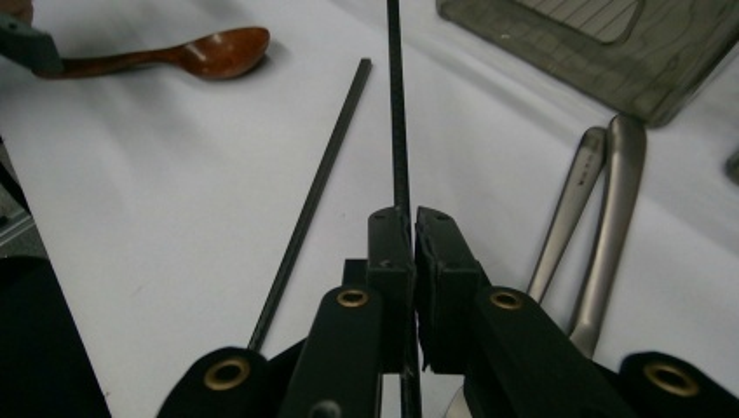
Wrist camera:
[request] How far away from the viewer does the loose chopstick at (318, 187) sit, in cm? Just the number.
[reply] 19.7
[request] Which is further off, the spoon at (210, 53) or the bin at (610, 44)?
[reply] spoon
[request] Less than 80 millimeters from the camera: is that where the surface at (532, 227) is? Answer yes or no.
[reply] no
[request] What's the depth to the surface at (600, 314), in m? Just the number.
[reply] 0.147
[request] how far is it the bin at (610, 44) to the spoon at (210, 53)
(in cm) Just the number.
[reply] 22.3
